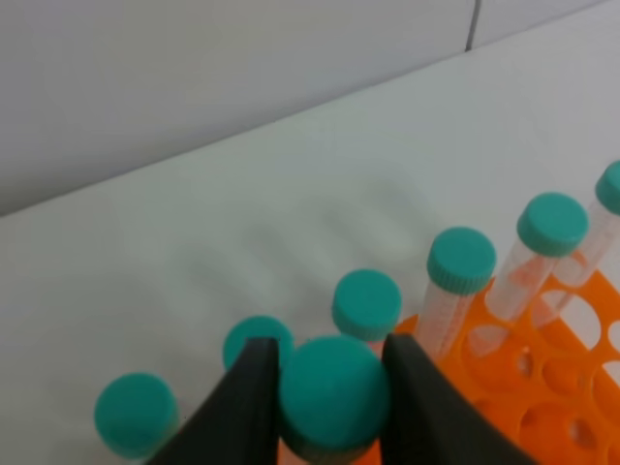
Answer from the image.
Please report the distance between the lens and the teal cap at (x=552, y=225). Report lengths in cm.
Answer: 19.2
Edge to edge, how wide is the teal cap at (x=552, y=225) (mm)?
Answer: 20
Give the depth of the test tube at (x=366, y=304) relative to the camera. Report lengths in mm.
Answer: 173
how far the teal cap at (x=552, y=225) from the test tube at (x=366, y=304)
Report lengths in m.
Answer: 0.069
